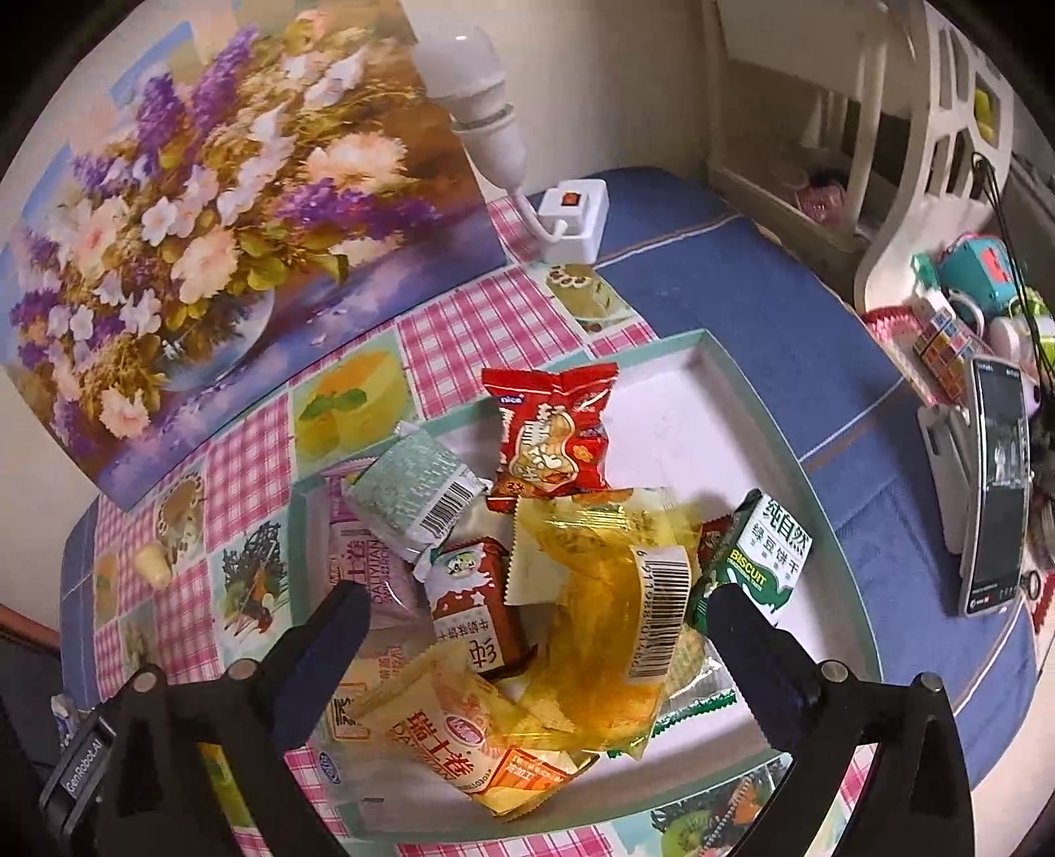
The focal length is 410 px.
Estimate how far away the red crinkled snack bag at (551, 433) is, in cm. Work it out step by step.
Real size: about 6.2 cm
Opposite edges: (549, 373), (554, 496)
Apparent size = sqrt((554 - 549)^2 + (496 - 373)^2) = 123 px
Distance from the camera = focal length * real size / apparent size = 410 * 6.2 / 123 = 20.7 cm
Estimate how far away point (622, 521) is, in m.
0.15
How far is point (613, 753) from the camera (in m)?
0.14
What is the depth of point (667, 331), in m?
0.26
